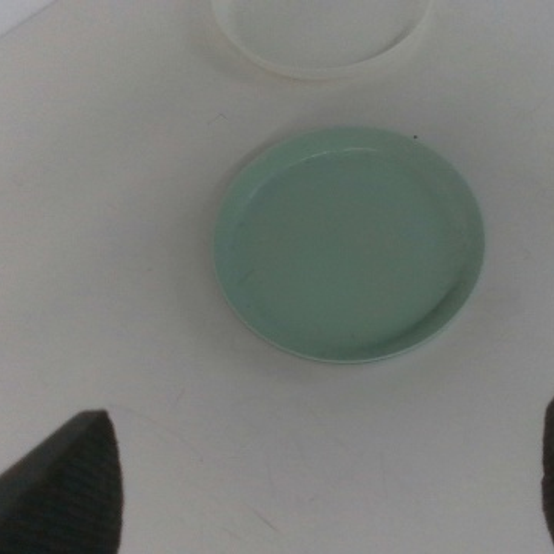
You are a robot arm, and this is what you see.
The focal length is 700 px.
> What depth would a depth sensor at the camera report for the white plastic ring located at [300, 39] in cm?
62.6
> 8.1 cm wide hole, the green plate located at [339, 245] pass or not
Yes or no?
No.
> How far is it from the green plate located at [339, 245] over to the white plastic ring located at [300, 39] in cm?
22.6
